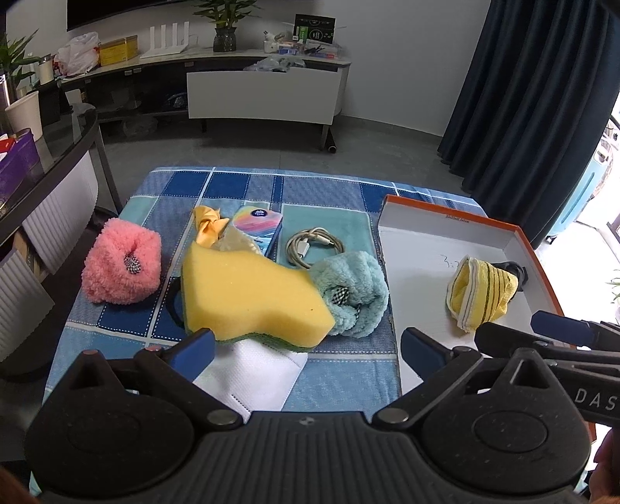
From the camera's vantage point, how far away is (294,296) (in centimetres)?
19.8

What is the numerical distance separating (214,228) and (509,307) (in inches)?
14.40

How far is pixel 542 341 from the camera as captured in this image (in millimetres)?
103

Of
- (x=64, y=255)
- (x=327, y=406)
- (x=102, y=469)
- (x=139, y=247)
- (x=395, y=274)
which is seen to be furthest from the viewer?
(x=64, y=255)

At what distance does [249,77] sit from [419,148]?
1043mm

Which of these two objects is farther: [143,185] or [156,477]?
[143,185]

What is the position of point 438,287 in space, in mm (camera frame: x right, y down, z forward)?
(147, 25, 306)

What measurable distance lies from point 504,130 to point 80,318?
4.780 ft

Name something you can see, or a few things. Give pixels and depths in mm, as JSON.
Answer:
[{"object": "blue checked cloth", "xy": [240, 186], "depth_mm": 388}, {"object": "yellow sponge", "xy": [252, 295], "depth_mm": 176}]

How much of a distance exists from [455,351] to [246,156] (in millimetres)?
1226

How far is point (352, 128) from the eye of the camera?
59.23 inches

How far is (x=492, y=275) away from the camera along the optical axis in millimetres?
242

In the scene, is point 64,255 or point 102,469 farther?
point 64,255

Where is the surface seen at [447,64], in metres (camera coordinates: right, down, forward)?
(0.758, -1.094, 1.163)

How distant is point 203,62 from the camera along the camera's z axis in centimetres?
90.8

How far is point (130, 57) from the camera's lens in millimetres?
946

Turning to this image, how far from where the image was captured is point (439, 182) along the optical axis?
128.2 centimetres

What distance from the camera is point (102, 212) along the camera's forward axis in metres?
0.808
